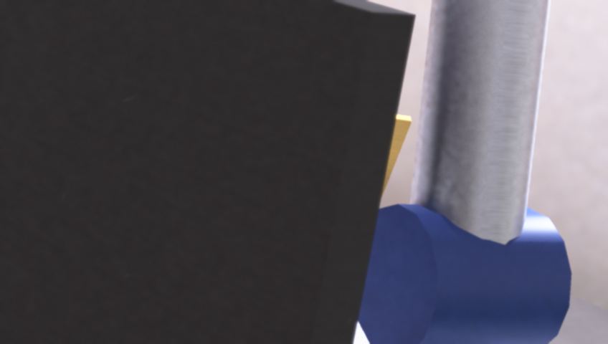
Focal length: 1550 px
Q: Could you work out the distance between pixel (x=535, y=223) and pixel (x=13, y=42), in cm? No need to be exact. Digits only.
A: 36
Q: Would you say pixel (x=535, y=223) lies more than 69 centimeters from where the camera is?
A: yes
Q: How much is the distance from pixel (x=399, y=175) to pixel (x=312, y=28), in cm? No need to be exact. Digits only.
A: 140
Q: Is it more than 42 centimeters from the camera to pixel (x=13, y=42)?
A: yes
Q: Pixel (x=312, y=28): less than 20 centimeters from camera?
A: no
